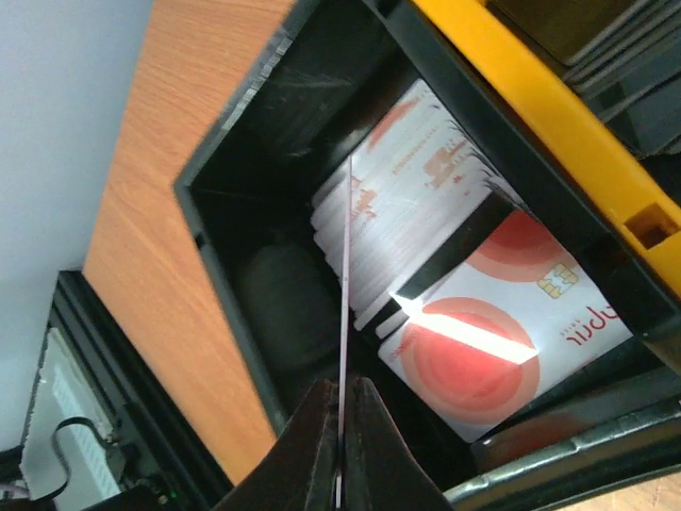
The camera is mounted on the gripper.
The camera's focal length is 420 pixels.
Measure the straight-line distance from the spot at pixel (281, 418) to the spot at pixel (206, 22). Give it in centimeters. Round it. Use a full sentence.
Taking depth into account, the spot at pixel (281, 418) and the spot at pixel (206, 22) are 28 centimetres apart.

depth of the spot at pixel (561, 34)
Give it in centimeters. Round it. Use a full sentence.
Seen from the camera, the spot at pixel (561, 34) lies at a depth of 14 centimetres.

Quick one: depth of the spot at pixel (576, 425), in centimeters? Round it. Use a full sentence.
From the lens, the spot at pixel (576, 425) is about 12 centimetres away.

Who's farther from the camera here, the spot at pixel (242, 431) or the spot at pixel (361, 42)? Use a full sentence.
For the spot at pixel (242, 431) versus the spot at pixel (361, 42), the deeper object is the spot at pixel (242, 431).

whether the spot at pixel (281, 418) is farther from the viewer than the spot at pixel (117, 452)
Write 1 for yes and 0 for no.
0

camera to the spot at pixel (206, 22) distance pls
Give it in centimeters. Round it. Use a full sentence.
The depth of the spot at pixel (206, 22) is 30 centimetres.

